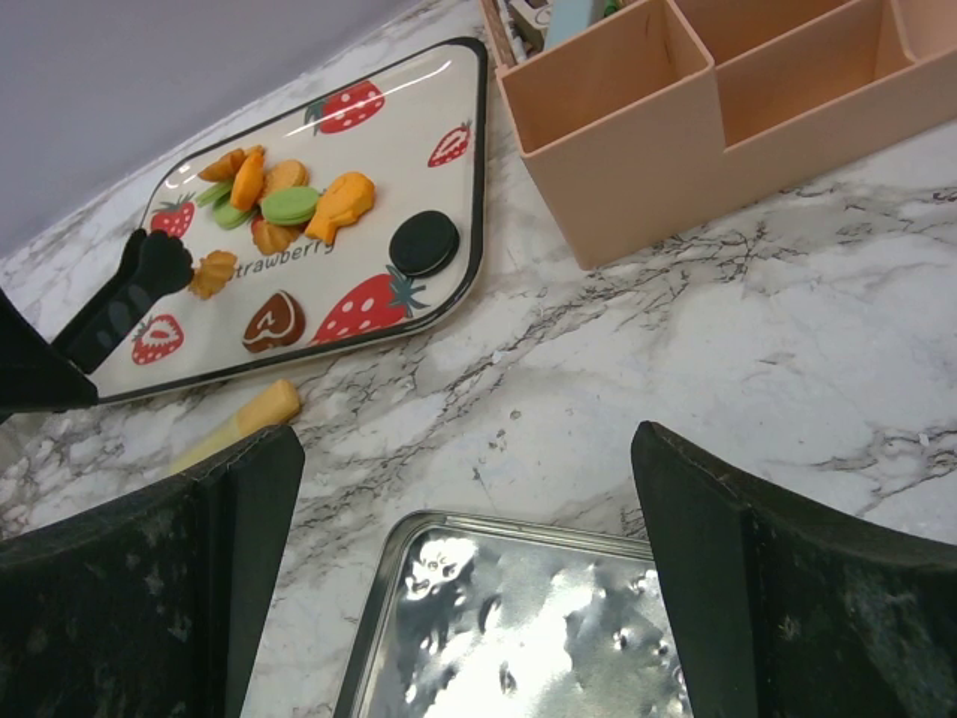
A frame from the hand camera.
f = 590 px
If a visual-servo error is the brown heart cookie @ [277, 325]'s pixel position minus the black round cookie @ [423, 246]'s, does the x part of that error point right or left? Format: JSON
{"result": "left"}
From this camera angle, which side of the black round cookie @ [423, 246] should you avoid searching to find the brown heart cookie @ [277, 325]: left or right? Format: JSON
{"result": "right"}
